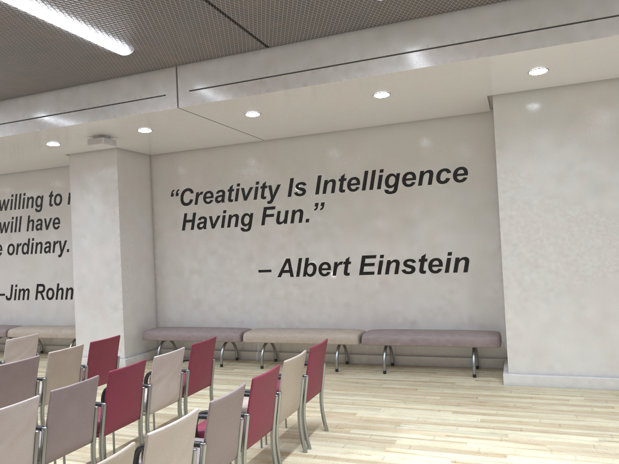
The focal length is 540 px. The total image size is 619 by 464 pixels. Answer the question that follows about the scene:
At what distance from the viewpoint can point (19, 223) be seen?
10535mm

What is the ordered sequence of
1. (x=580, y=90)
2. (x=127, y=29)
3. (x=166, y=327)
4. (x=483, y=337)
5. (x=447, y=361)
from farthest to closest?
(x=166, y=327) → (x=447, y=361) → (x=483, y=337) → (x=580, y=90) → (x=127, y=29)

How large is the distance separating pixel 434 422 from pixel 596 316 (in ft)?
7.92

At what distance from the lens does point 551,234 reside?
6.30 metres

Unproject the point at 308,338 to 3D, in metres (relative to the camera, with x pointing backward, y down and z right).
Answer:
(-7.69, 1.52, -0.01)

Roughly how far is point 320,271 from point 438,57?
3933mm

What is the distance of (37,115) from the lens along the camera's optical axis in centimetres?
719

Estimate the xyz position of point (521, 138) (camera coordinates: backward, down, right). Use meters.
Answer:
(-6.43, -1.13, 2.54)

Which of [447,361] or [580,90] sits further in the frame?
[447,361]

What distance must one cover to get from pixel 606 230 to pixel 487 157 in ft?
6.13

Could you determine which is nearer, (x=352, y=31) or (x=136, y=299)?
(x=352, y=31)

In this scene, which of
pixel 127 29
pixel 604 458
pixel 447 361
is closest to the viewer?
pixel 604 458

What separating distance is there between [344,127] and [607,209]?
3619 mm

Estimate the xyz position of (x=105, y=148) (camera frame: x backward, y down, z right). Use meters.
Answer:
(-8.61, -1.34, -3.28)

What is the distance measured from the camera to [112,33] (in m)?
5.36

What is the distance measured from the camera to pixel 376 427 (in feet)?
17.0

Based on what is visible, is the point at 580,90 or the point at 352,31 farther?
the point at 580,90

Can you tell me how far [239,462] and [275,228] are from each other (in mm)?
5171

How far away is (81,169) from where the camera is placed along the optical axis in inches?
350

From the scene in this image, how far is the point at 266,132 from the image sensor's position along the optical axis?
798 centimetres

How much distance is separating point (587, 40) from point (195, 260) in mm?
6522

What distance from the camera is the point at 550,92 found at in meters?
6.31

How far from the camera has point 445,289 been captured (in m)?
7.57
